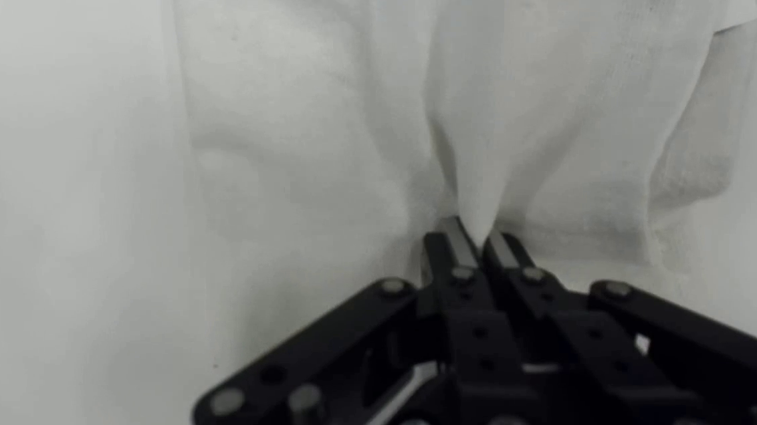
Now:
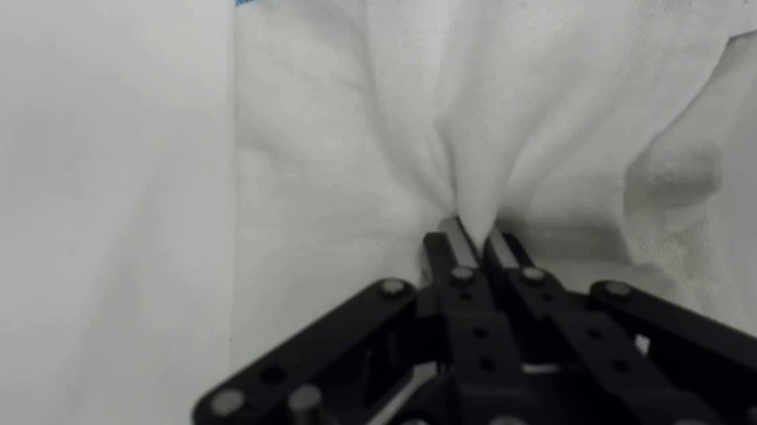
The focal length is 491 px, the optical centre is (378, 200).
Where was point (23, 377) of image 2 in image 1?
out of view
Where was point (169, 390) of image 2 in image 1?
out of view
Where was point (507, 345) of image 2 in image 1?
on the gripper
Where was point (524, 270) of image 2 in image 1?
on the gripper
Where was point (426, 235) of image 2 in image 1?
moved
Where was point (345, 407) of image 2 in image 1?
on the gripper
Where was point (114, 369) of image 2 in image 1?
out of view
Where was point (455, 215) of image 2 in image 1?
moved
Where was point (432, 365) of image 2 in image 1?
on the gripper
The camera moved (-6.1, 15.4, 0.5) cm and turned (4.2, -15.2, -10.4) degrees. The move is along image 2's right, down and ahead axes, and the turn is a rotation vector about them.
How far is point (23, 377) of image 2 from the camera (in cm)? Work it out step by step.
Match in image 1: out of view, so can't triangulate
Depth by eye ≈ 23.0 cm
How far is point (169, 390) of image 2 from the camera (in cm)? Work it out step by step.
Match in image 1: out of view, so can't triangulate
Depth by eye ≈ 20.4 cm
